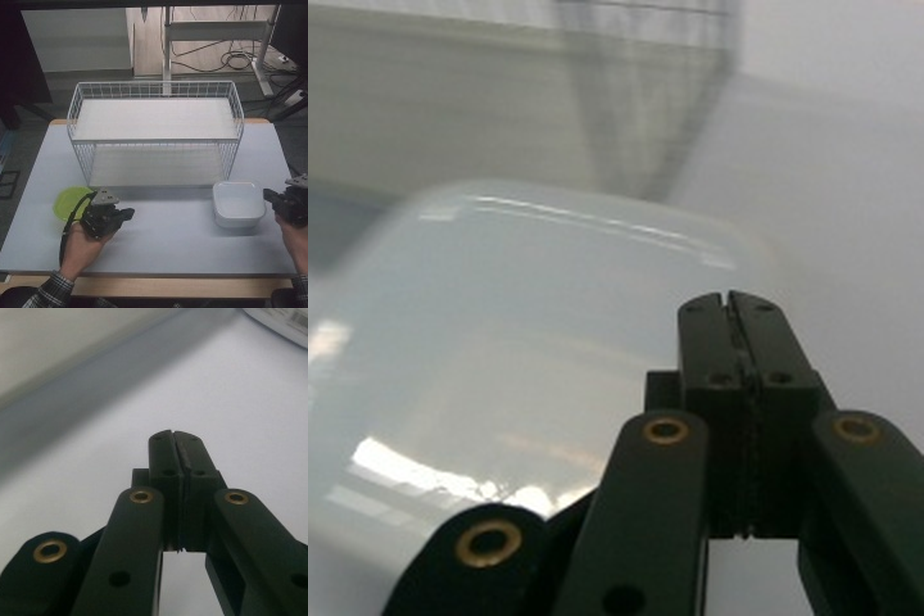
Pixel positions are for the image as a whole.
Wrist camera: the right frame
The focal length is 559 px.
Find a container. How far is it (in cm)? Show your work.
Location: (504, 373)
Edge pixels: (324, 533), (630, 201)
Span in the image = √((630 - 324)² + (533 - 201)²) = 452 px
Physical span ≈ 16.8 cm
Distance from the camera = focal length × physical span / span in the image = 559 × 16.8 / 452 = 20.8 cm
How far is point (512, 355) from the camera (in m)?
0.216
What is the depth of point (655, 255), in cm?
23.9
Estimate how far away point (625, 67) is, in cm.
31.5
